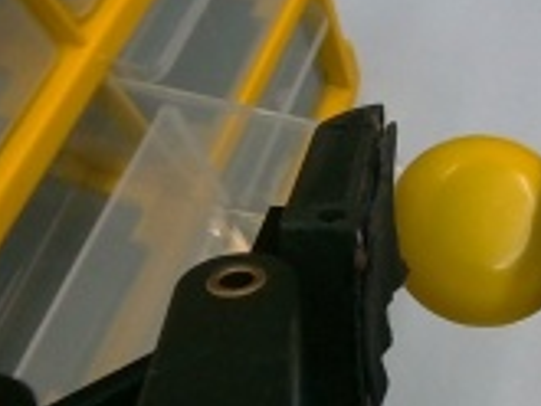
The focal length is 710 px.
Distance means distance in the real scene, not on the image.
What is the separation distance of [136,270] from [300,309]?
17.9cm

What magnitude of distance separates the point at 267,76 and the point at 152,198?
0.116 m

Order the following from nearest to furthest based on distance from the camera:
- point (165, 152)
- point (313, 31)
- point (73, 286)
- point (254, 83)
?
point (73, 286)
point (165, 152)
point (254, 83)
point (313, 31)

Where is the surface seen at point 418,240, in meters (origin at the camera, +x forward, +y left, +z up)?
(0.089, -0.019, -0.005)

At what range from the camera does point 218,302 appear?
0.070 metres

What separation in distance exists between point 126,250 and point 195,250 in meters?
0.045

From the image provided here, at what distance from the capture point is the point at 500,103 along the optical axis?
1.392 feet

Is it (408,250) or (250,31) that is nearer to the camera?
(408,250)

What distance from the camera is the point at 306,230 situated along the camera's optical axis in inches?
2.90

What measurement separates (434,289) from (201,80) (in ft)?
0.721

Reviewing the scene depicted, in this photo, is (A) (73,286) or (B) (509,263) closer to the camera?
(B) (509,263)

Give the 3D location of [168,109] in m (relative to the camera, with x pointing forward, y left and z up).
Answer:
(0.238, 0.031, 0.030)

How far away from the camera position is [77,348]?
0.740ft

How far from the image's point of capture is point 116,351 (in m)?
0.244

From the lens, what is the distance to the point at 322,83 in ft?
1.378

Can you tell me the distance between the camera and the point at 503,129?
0.417 m

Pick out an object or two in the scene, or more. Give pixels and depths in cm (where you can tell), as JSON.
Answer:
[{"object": "pulled-out clear drawer", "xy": [191, 184]}, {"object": "glossy yellow ball", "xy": [486, 230], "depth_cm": 8.6}]

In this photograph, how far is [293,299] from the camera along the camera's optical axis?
0.069 metres
